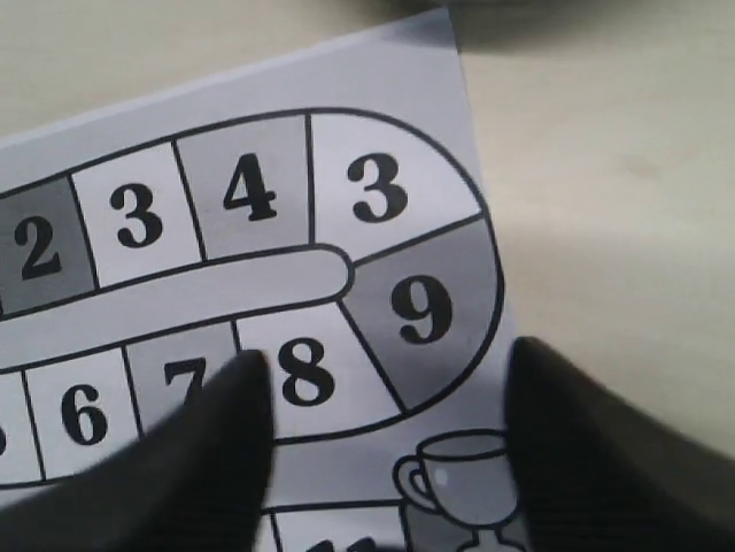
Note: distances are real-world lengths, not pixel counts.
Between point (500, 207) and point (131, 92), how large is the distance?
13.6cm

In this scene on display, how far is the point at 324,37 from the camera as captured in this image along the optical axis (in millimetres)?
188

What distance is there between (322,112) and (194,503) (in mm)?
128

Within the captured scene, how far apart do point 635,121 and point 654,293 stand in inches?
1.98

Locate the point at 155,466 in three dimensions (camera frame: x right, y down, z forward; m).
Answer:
(-0.030, 0.030, 0.081)

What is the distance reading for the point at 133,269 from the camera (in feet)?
0.67

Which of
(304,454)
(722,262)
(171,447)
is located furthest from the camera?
(304,454)

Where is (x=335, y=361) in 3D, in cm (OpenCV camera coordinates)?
(-1.0, 3.5, 18.5)

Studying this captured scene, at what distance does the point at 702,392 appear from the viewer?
160 millimetres

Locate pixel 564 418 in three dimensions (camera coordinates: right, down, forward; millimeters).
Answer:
(37, 30, 106)

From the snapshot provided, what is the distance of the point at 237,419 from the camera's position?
117 millimetres

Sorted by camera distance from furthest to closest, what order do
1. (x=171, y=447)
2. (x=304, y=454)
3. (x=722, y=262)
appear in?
1. (x=304, y=454)
2. (x=722, y=262)
3. (x=171, y=447)

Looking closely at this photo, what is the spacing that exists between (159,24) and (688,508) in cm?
20.6

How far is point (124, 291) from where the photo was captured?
0.674 feet

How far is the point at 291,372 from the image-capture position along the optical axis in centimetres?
18.8

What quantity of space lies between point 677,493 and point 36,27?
0.24 m

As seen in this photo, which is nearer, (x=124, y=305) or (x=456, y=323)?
(x=456, y=323)

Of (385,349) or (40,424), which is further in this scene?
(40,424)

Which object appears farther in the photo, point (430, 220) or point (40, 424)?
point (40, 424)

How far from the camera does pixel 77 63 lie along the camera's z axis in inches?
8.21

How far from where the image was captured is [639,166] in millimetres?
165

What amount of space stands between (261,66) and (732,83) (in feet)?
0.47

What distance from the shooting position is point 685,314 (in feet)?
0.53
